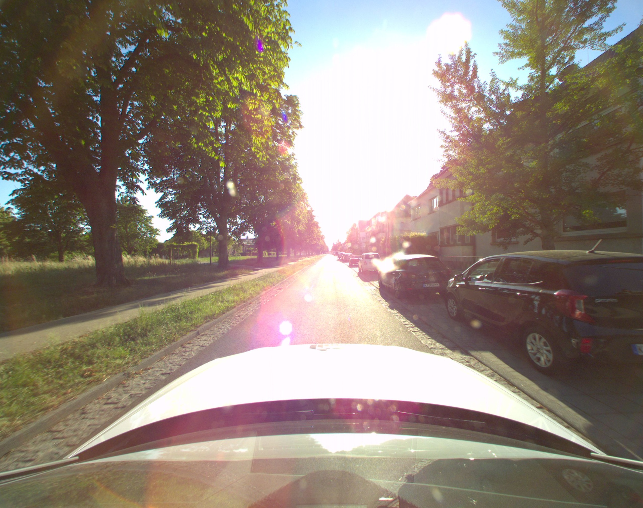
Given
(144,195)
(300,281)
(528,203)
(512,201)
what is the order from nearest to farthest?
(512,201) < (528,203) < (144,195) < (300,281)

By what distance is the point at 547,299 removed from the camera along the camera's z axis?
2.82 m

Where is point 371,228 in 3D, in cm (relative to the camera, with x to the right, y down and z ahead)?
(1013, -535, 5389)

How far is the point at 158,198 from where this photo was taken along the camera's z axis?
16801 mm

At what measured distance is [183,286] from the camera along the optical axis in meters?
10.8

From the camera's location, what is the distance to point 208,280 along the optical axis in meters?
13.1

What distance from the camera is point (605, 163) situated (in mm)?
6084

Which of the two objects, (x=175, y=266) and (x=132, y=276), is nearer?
(x=132, y=276)

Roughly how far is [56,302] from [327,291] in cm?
826

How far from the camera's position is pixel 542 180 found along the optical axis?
7557 millimetres

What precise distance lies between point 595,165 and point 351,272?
14047mm

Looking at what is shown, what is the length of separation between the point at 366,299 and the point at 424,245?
41.3 feet

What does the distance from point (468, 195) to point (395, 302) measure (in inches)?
184

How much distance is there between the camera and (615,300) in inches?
96.3

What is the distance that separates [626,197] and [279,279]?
14.3 metres

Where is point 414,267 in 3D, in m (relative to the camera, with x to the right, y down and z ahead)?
(2.79, 0.47, 7.58)

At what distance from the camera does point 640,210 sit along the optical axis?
292 inches

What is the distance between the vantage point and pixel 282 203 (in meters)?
24.9

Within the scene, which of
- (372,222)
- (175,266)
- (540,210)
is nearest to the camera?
(540,210)

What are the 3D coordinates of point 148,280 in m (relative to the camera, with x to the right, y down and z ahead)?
(-7.98, 1.26, 10.85)

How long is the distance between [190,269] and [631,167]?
74.9ft

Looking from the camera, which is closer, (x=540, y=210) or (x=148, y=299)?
(x=540, y=210)

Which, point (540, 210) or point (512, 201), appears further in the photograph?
point (512, 201)
